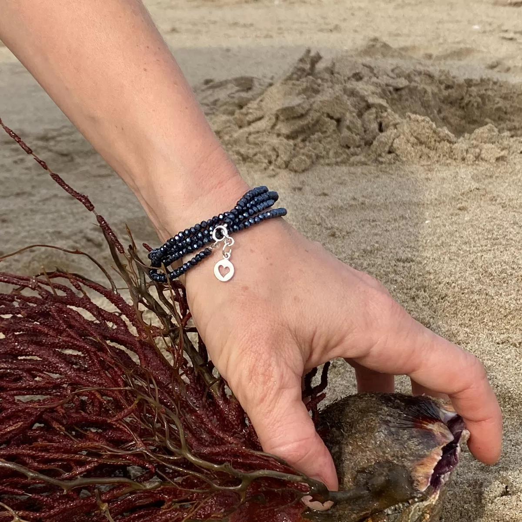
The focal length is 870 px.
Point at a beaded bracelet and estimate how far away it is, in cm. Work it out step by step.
Pixel: (209, 232)
Endpoints: (149, 276), (279, 196)
Span in pixels = sqrt((279 - 149)**2 + (276 - 196)**2) = 153 px
Real span ~ 6.8 cm
Distance from the camera = focal length * real span / span in pixels = 870 * 6.8 / 153 = 38.7 cm
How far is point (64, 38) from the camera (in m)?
0.388
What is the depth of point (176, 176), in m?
0.393
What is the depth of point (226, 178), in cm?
40.2
